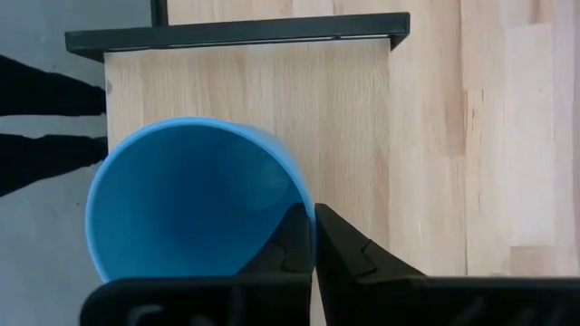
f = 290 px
Give me the depth of the small bright blue cup at [181, 208]. Round it. If it isn't there, say none. -> I'd estimate 0.15 m.
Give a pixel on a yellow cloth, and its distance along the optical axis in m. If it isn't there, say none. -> none
What depth does the camera see the surface at [330, 14] at? Round it. -> 0.34 m, roughly.
